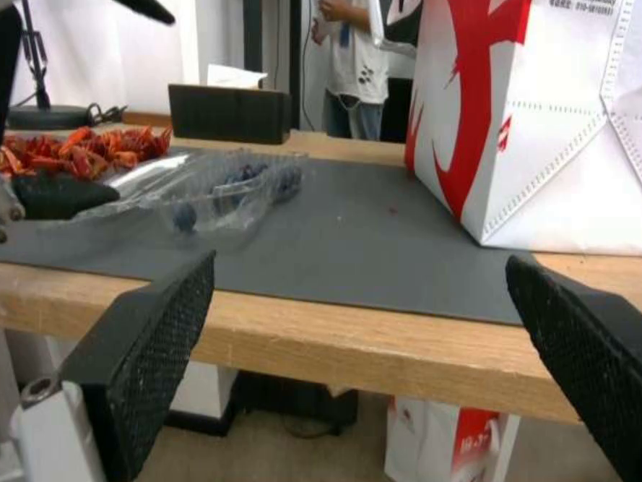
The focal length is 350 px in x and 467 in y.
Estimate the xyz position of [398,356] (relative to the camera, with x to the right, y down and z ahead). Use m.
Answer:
(0.044, 0.049, 0.193)

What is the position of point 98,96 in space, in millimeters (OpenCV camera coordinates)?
(-562, -273, 893)

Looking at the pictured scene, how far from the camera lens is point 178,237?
1.003ft

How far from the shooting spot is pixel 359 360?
7.77 inches

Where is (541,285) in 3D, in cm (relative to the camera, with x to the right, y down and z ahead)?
(6.3, 1.0, 9.7)

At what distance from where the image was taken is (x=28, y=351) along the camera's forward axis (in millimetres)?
1184

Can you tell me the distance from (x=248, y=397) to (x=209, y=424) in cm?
13.4

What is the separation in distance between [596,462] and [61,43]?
1.790 metres

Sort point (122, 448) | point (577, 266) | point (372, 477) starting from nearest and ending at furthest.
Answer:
point (122, 448) → point (577, 266) → point (372, 477)

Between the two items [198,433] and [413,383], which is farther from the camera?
[198,433]

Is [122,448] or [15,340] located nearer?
[122,448]

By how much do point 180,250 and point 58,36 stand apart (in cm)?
87.4

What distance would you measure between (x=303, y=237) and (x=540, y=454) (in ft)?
3.922

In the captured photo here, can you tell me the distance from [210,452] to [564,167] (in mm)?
1121

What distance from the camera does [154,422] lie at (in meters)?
0.083

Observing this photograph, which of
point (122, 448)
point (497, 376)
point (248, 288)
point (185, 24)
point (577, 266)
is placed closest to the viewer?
point (122, 448)

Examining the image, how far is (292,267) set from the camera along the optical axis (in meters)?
0.271

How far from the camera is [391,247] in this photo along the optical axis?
0.310m

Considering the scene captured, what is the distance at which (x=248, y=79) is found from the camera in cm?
72.2

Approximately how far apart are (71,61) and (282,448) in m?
1.002

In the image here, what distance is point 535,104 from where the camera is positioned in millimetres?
285

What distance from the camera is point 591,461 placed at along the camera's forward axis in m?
1.094

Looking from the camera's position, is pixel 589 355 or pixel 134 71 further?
pixel 134 71
